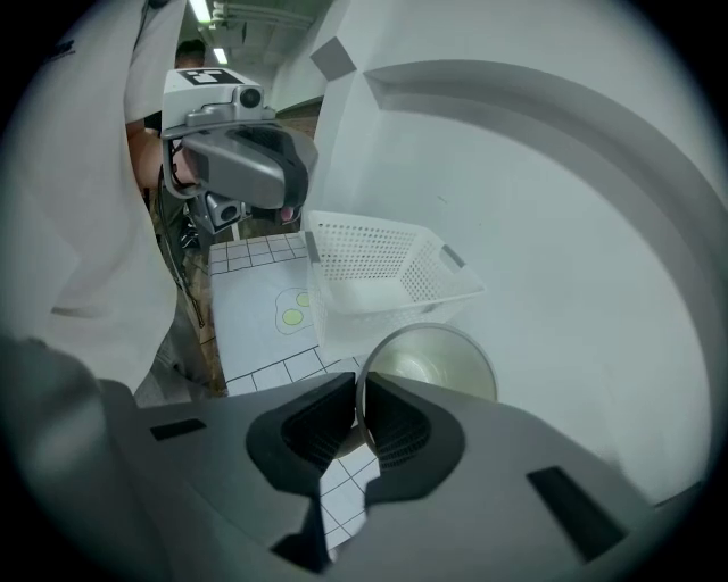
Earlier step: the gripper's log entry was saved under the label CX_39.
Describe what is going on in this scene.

A gripper in the foreground is holding the rim of a round, open container above a surface with a grid pattern. A white basket with holes in its sides sits just beyond it, next to a pale curved wall or panel. On the left, a person in light clothing is beside a second gripper-like device with a camera on it.

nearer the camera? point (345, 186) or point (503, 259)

Point (503, 259).

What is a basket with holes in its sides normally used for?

Holding and storing items

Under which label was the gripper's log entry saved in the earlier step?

The log entry was saved under the label CX_39.

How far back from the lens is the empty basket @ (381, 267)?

Roughly 513 mm.

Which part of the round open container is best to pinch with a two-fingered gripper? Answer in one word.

Rim

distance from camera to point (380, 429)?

Roughly 84 mm.

